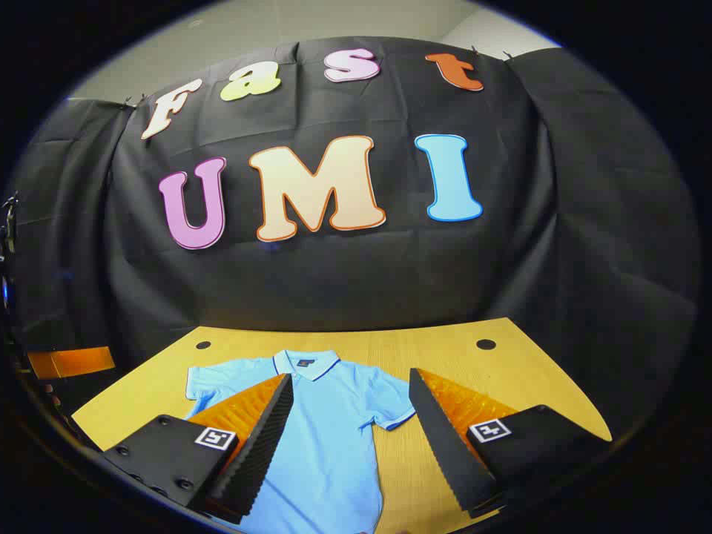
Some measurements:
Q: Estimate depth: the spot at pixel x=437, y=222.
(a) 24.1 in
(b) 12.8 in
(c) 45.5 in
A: a
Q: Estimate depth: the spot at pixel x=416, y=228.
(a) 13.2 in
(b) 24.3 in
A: b
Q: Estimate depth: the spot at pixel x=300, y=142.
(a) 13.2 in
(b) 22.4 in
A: b
